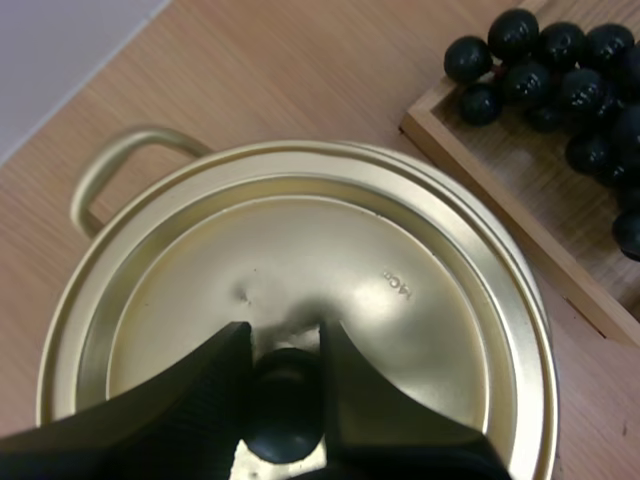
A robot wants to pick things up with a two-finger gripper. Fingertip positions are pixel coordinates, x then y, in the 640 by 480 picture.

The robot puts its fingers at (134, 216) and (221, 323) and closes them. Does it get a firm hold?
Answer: No

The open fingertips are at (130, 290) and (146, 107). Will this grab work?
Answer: Yes

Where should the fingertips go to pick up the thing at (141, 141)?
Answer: [[77, 246], [252, 130]]

